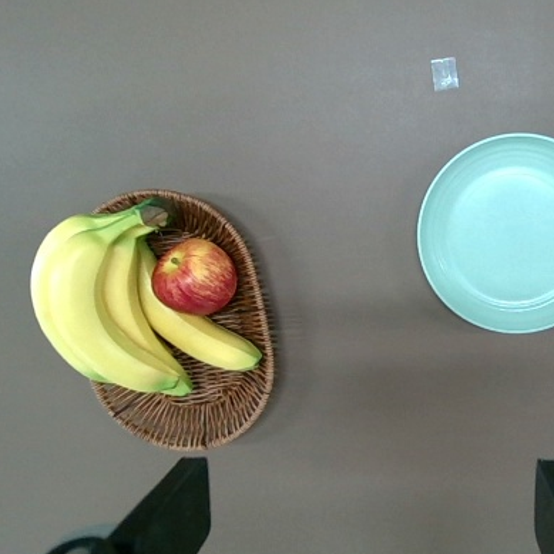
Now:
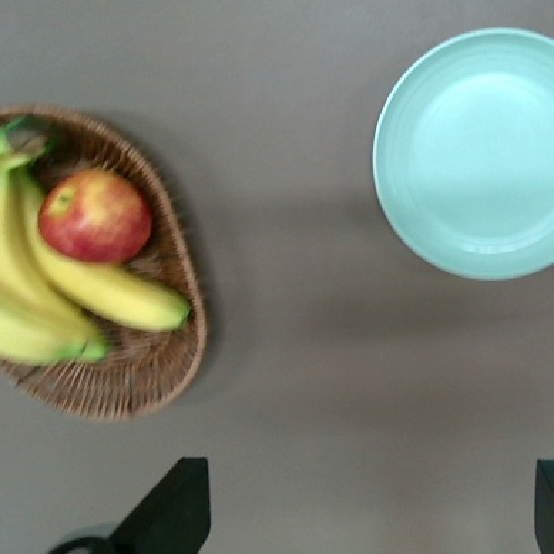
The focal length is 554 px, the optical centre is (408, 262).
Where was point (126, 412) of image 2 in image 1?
[199, 446]
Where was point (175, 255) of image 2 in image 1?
[254, 309]
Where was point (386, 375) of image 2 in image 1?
[424, 419]
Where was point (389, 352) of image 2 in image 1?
[426, 398]
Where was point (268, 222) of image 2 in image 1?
[329, 284]
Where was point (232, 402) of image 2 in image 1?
[289, 440]
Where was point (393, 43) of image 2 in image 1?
[435, 144]
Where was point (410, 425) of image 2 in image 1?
[444, 466]
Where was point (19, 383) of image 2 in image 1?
[115, 416]
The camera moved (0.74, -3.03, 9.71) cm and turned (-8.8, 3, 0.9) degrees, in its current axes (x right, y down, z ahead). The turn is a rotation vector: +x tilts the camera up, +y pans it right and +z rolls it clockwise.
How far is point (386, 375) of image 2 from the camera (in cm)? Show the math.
In image 1: (424, 419)
Lens distortion: small
Corrected for the turn = (424, 419) rotated by (8.8, -3, -0.9) degrees = (397, 330)
Parallax in y = 330 − 375 = -45 px
Pixels from centre = 330 − 262 = 68 px
Depth = (focal length × move down − pixels from centre × move ahead) ÷ parallax = (554 × (-3.03) − 68 × 9.71) ÷ (-45) = (-1678.62 − 660.28) ÷ (-45) = -2338.9 ÷ (-45) = 52.0 cm
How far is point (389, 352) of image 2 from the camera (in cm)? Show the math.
In image 1: (426, 398)
Lens distortion: small
Corrected for the turn = (426, 398) rotated by (8.8, -3, -0.9) degrees = (398, 310)
Parallax in y = 310 − 352 = -42 px
Pixels from centre = 310 − 262 = 48 px
Depth = (focal length × move down − pixels from centre × move ahead) ÷ parallax = (554 × (-3.03) − 48 × 9.71) ÷ (-42) = (-1678.62 − 466.08) ÷ (-42) = -2144.7 ÷ (-42) = 51.1 cm
